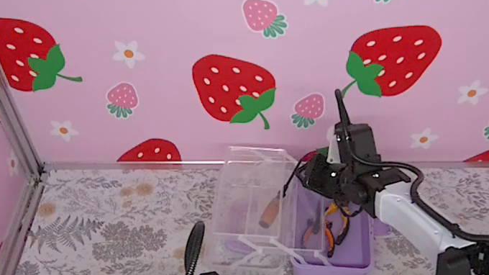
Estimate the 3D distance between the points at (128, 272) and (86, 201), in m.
0.229
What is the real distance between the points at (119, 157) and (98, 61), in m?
0.258
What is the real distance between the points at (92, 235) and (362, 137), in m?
0.606
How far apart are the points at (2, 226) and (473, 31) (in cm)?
107.5
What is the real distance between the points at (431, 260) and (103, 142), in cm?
81.6
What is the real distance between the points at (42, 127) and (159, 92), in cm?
28.8
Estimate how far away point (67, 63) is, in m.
1.075
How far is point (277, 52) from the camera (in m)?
1.053
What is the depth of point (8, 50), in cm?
103.6
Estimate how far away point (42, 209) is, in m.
1.169
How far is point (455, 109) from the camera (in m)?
1.163
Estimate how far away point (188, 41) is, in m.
1.039
